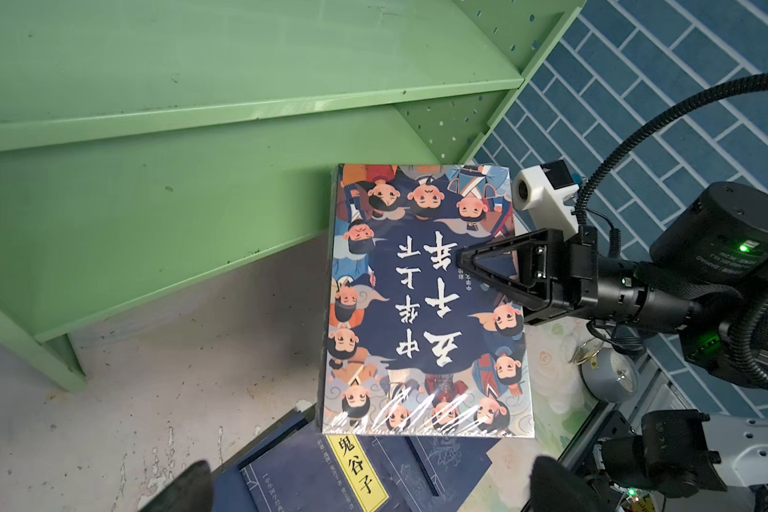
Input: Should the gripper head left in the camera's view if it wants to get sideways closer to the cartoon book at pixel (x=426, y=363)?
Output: no
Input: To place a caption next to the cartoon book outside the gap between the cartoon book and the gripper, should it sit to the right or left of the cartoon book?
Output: right
